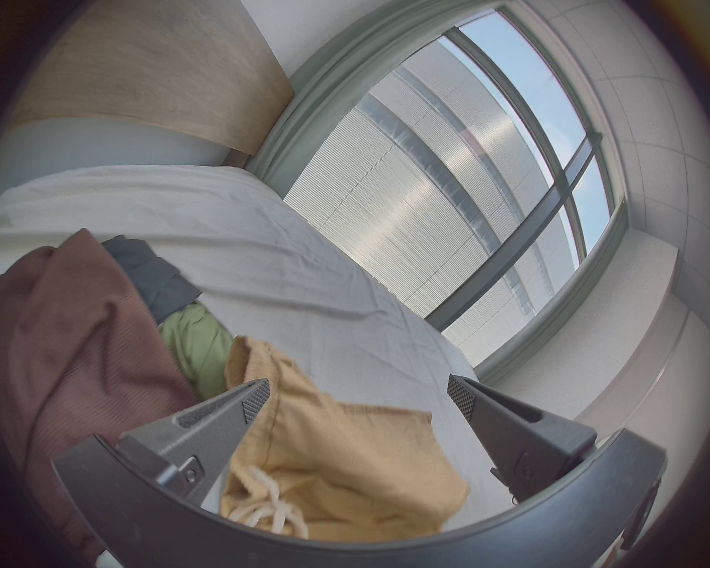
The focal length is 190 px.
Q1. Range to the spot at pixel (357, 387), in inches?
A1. 13.3

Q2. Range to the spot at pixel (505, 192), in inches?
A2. 41.5

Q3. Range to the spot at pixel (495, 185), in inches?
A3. 40.9

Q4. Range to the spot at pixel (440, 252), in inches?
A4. 48.2

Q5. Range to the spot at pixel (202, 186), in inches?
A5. 16.6

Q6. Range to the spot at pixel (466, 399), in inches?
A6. 2.9

